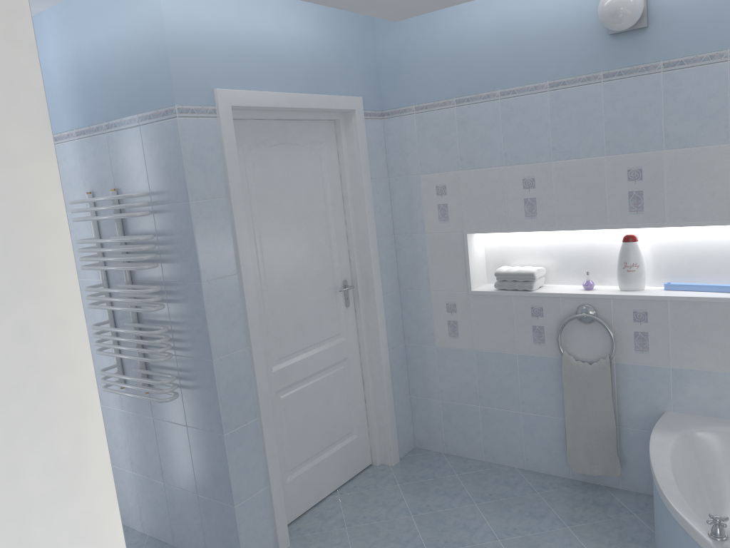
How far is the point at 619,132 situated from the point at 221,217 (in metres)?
1.83

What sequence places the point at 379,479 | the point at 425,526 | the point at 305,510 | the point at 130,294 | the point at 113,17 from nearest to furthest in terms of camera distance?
the point at 113,17 < the point at 130,294 < the point at 425,526 < the point at 305,510 < the point at 379,479

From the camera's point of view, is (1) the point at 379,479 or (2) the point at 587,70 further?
(1) the point at 379,479

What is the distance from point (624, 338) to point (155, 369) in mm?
2232

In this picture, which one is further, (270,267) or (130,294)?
(270,267)

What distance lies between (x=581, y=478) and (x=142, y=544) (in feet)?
7.46

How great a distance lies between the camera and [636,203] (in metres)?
2.90

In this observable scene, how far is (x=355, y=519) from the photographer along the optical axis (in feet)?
10.4

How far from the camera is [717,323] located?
2.80m

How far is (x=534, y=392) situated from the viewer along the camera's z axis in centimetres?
339

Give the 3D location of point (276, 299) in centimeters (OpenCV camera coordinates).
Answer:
(-44, 12, 311)

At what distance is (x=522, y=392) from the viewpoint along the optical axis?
3.43m

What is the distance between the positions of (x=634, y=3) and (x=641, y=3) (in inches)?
1.9

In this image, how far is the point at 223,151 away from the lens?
8.80 feet

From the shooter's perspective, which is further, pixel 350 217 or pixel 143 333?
pixel 350 217

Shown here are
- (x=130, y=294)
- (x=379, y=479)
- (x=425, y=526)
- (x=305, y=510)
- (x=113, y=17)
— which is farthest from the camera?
(x=379, y=479)

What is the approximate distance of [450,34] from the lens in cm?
329

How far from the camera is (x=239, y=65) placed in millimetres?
2762

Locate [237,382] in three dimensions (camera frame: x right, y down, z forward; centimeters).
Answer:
(-56, 48, 277)

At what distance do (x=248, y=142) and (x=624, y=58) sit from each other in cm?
174

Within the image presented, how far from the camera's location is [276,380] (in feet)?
10.2

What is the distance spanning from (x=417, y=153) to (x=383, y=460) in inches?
70.9

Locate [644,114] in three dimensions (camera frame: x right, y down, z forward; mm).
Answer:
(1243, -709, 2815)
